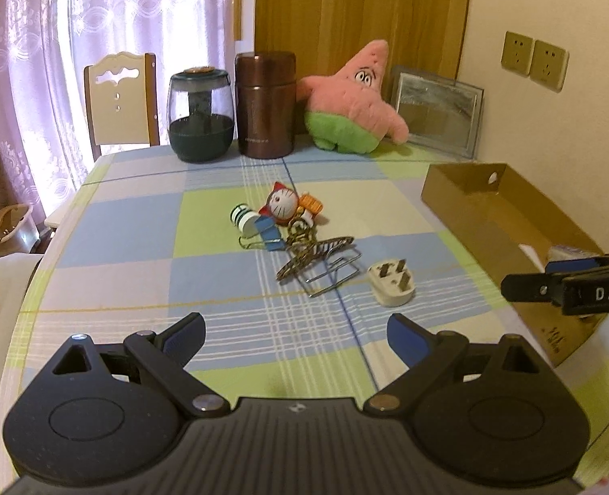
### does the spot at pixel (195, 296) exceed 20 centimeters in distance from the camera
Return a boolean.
True

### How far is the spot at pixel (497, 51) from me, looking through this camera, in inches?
~18.0 inches.

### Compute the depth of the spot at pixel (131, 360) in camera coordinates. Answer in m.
~0.079 meters.

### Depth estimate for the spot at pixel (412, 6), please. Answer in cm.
~46.9 centimeters.

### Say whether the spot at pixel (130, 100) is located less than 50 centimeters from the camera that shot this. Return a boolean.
False

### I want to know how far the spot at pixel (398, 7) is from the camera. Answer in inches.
~18.4 inches.

